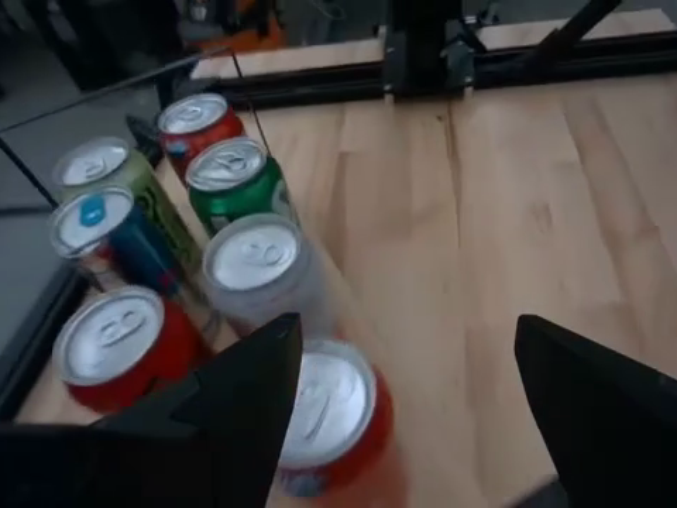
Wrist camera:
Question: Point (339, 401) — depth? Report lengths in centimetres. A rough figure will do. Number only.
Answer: 19

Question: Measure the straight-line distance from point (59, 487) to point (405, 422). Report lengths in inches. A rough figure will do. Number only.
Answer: 13

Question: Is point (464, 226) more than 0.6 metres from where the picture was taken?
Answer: No

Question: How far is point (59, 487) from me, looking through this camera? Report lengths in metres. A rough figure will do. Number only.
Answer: 0.04

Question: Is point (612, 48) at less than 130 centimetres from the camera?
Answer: Yes

